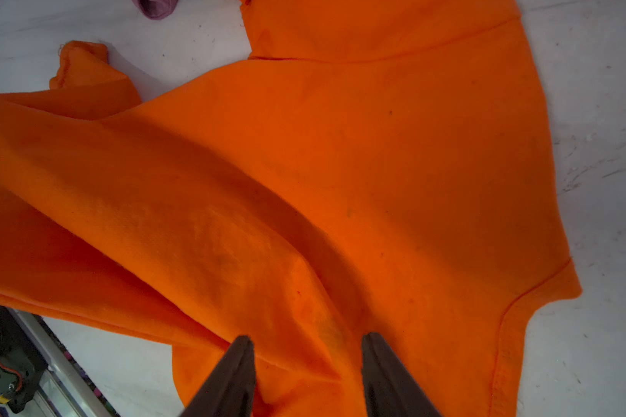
Getting the TCP in line with the orange t-shirt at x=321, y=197 takes 10 mm right and 4 mm up.
Ignoring sideways offset, the orange t-shirt is ahead of the fingertips along the gripper's pointing direction by 110 mm.
